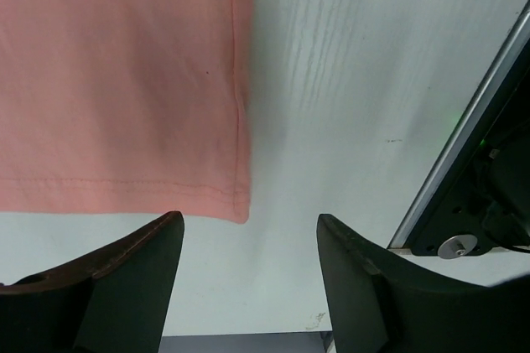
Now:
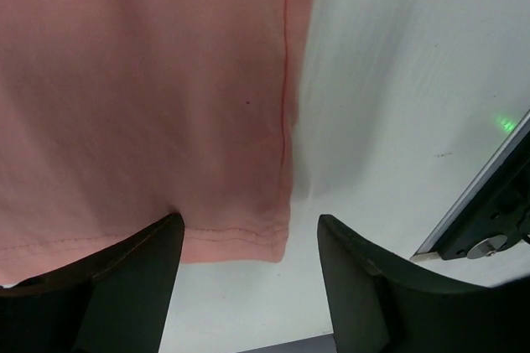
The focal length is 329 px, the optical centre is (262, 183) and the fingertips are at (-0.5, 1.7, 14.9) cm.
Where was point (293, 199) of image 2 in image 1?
[252, 163]
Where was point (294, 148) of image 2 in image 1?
[250, 117]
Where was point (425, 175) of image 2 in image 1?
[380, 159]
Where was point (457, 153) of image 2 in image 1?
[408, 140]
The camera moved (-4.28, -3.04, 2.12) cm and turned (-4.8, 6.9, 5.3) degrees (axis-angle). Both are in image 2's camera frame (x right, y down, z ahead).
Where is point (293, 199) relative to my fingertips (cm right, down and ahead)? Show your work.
In image 1: (252, 163)
Lens distortion: small
With the camera's turn undone = (252, 163) rotated by (4.8, -6.9, -5.3) degrees = (209, 138)
Parallax in x = 209 - 293 = -84 px
Pixels from centre = 209 - 262 = -53 px
Depth = (focal length * move right - pixels from centre * move ahead) / parallax = (329 * (-4.28) - (-53) * 2.12) / (-84) = (-1408.12 - (-112.36)) / (-84) = -1295.76 / (-84) = 15.4 cm
Right of the camera = (x - centre x) * depth / focal length = (293 - 262) * 15.4 / 329 = 1.5 cm
Down from the camera = (y - centre y) * depth / focal length = (199 - 183) * 15.4 / 329 = 0.7 cm
From the fingertips = (right, down, depth) - fingertips = (1.5, 0.7, 15.4) - (-0.5, 1.7, 14.9) = (2.0, -1.0, 0.5) cm
Is that point where the fingertips would close? maybe
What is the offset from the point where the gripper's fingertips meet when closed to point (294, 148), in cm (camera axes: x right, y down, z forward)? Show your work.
In image 1: (250, 117)
Lens distortion: small
With the camera's turn undone = (250, 117) rotated by (4.8, -6.9, -5.3) degrees = (202, 90)
Parallax in x = 202 - 294 = -92 px
Pixels from centre = 202 - 262 = -60 px
Depth = (focal length * move right - pixels from centre * move ahead) / parallax = (329 * (-4.28) - (-60) * 2.12) / (-92) = (-1408.12 - (-127.2)) / (-92) = -1280.92 / (-92) = 13.9 cm
Right of the camera = (x - centre x) * depth / focal length = (294 - 262) * 13.9 / 329 = 1.4 cm
Down from the camera = (y - centre y) * depth / focal length = (148 - 183) * 13.9 / 329 = -1.5 cm
From the fingertips = (right, down, depth) - fingertips = (1.4, -1.5, 13.9) - (-0.5, 1.7, 14.9) = (1.9, -3.2, -1.0) cm
Is that point where the fingertips would close? no
